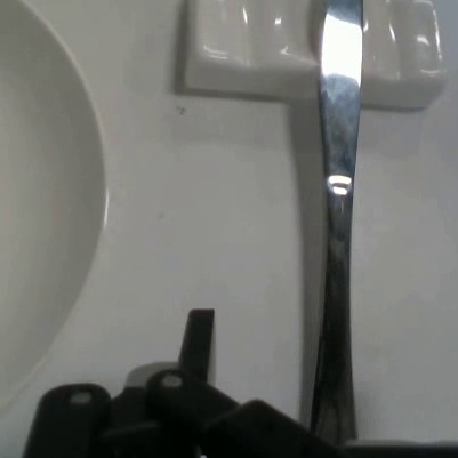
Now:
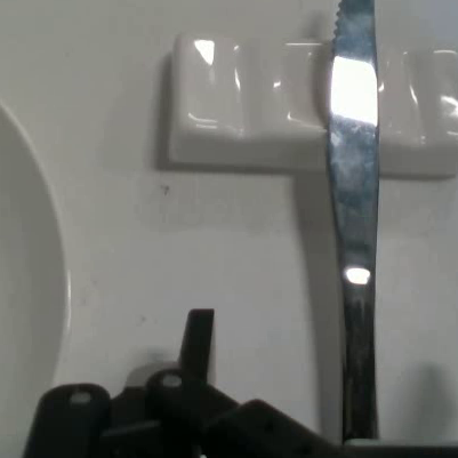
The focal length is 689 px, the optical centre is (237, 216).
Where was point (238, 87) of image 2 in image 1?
[245, 23]
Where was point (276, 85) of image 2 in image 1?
[277, 22]
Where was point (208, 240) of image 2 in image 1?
[216, 154]
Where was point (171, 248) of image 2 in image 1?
[186, 159]
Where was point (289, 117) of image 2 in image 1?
[288, 52]
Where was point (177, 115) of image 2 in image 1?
[193, 46]
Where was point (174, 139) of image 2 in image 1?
[190, 67]
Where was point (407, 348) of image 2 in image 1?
[377, 248]
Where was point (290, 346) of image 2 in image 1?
[282, 242]
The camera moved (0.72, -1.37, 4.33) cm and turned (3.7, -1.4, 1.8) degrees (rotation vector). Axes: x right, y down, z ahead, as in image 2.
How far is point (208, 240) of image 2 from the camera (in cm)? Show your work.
Same point in image 1: (216, 154)
Lens distortion: small
With the camera's turn undone = (216, 154) rotated by (-3.7, 1.4, -1.8) degrees = (232, 199)
Disparity in y = 199 − 240 = -41 px
Pixels from centre = 199 − 216 = -17 px
Depth = (focal length × move down − pixels from centre × move ahead) ÷ disparity = (689 × (-1.37) − (-17) × 4.33) ÷ (-41) = (-943.93 − (-73.61)) ÷ (-41) = -870.32 ÷ (-41) = 21.2 cm
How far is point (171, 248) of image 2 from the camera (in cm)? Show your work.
Same point in image 1: (186, 159)
Lens distortion: small
With the camera's turn undone = (186, 159) rotated by (-3.7, 1.4, -1.8) degrees = (202, 205)
Disparity in y = 205 − 248 = -43 px
Pixels from centre = 205 − 216 = -11 px
Depth = (focal length × move down − pixels from centre × move ahead) ÷ disparity = (689 × (-1.37) − (-11) × 4.33) ÷ (-43) = (-943.93 − (-47.63)) ÷ (-43) = -896.3 ÷ (-43) = 20.8 cm
